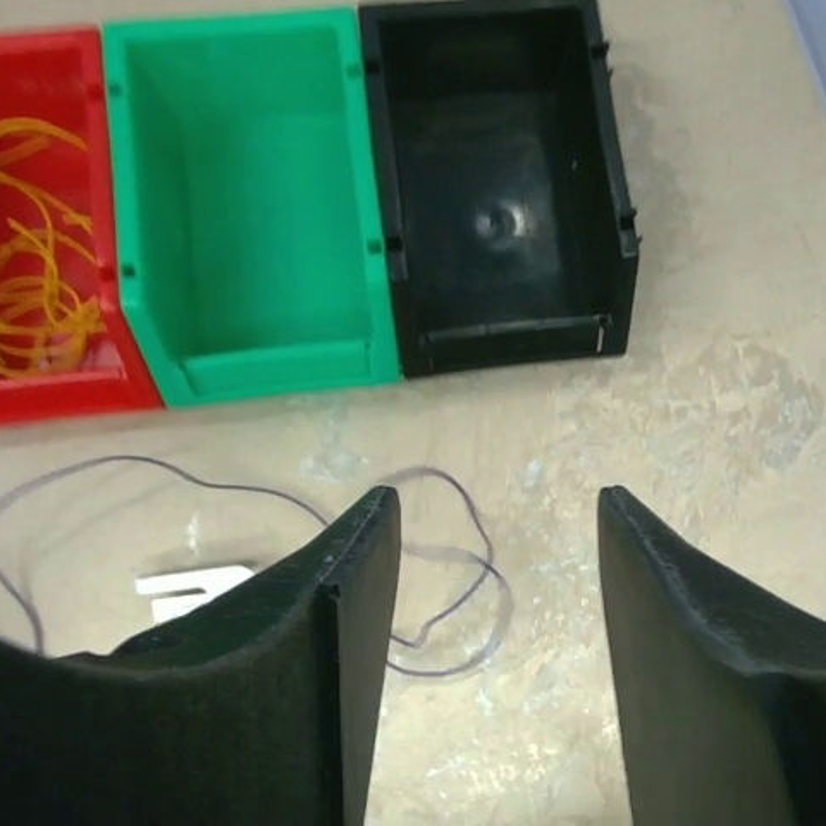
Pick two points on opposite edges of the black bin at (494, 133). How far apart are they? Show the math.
Physical span ~ 11.7 cm
Edges: (380, 192), (621, 166)
Apparent span = sqrt((621 - 380)**2 + (192 - 166)**2) = 242 px
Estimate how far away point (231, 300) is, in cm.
41.7
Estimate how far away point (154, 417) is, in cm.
41.0
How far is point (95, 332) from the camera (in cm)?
40.8
